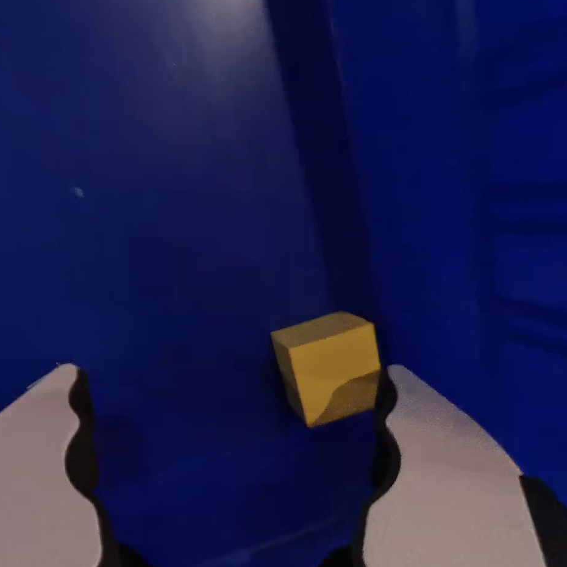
Operator: For this image, determine the depth of pixel <84, 444>.
Robot: 91 mm
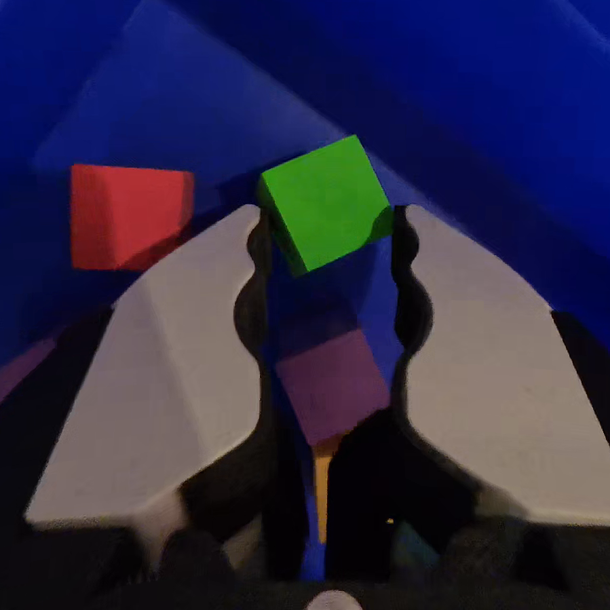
Operator: For this image, determine the depth of pixel <205, 387>.
Robot: 82 mm
